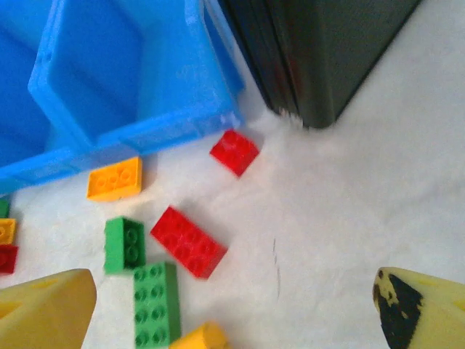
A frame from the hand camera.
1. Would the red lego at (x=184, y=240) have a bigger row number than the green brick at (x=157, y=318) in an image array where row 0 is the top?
no
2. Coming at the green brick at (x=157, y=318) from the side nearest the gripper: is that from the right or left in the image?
right
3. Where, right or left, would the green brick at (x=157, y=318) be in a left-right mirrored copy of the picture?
right
